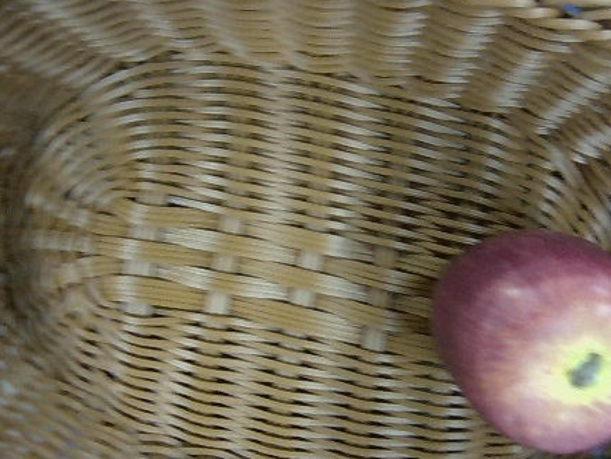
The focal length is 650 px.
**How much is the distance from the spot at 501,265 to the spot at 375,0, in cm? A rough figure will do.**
~10 centimetres

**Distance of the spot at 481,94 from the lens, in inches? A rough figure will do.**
~10 inches

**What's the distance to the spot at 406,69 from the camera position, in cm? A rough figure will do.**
~25 centimetres

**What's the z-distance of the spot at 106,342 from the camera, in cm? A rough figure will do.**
~27 centimetres

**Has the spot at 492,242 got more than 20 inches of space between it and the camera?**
no

